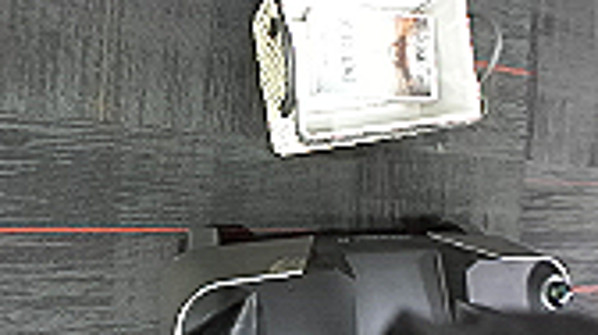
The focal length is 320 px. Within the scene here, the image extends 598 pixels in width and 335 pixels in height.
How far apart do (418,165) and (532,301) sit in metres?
0.363

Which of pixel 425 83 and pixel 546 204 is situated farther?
pixel 546 204

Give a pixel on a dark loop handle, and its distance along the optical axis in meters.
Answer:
(286, 62), 0.458 meters

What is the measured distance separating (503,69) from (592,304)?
814 millimetres

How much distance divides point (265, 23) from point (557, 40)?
93.4 cm

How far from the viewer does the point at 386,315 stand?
19.19 inches

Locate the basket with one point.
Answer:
[368,73]

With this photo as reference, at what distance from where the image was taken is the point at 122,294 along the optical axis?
1.908ft

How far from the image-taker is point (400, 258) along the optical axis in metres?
0.518

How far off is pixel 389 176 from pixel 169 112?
509mm

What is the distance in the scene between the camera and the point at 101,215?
1.858 feet

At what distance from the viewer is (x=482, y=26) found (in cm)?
84.6

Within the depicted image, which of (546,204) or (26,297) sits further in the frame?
(546,204)

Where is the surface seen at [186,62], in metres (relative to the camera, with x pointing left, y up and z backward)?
(0.207, 0.219, -0.611)

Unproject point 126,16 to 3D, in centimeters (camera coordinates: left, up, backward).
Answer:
(30.3, 28.9, -57.1)

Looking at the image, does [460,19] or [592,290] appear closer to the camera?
[460,19]

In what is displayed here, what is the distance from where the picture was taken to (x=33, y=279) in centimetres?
53.5

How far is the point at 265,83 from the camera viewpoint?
0.630 meters

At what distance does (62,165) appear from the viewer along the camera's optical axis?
1.784 feet
